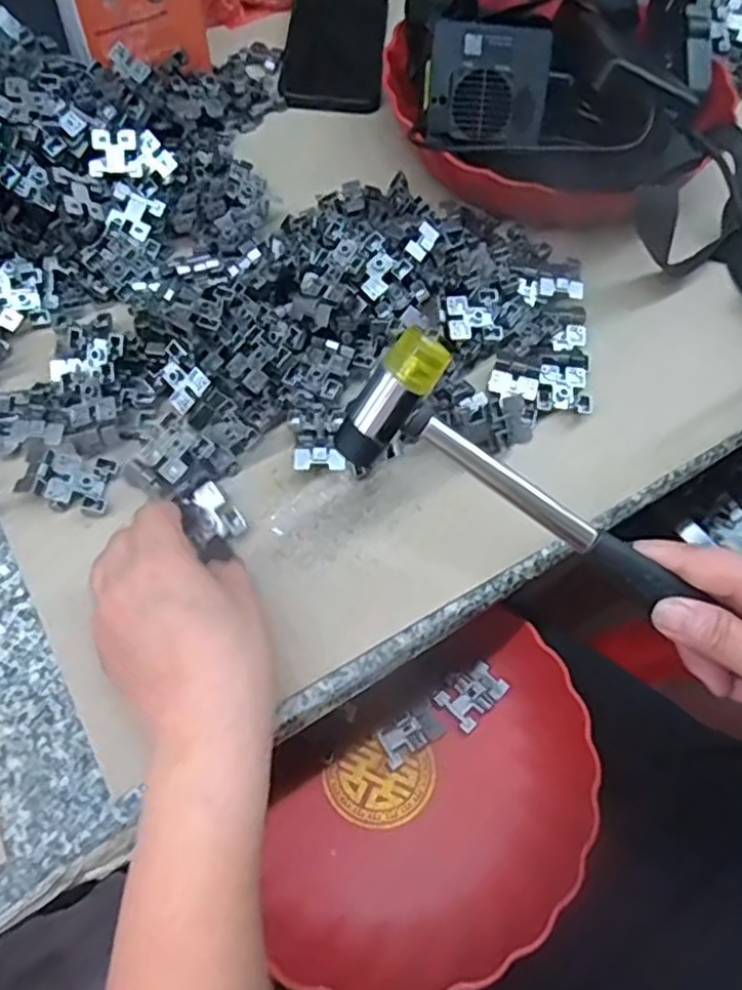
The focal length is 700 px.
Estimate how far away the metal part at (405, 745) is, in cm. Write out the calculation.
Endpoints: (383, 752), (423, 727)
True size ≈ 3.0 cm
Size in pixels = √((423 - 383)² + (752 - 727)²) = 47 px
Distance from the camera = focal length × true size / size in pixels = 700 × 3.0 / 47 = 44.7 cm
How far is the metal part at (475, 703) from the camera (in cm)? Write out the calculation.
Endpoints: (488, 663), (444, 711)
True size ≈ 4.4 cm
Size in pixels = √((488 - 444)² + (711 - 663)²) = 65 px
Distance from the camera = focal length × true size / size in pixels = 700 × 4.4 / 65 = 47.4 cm
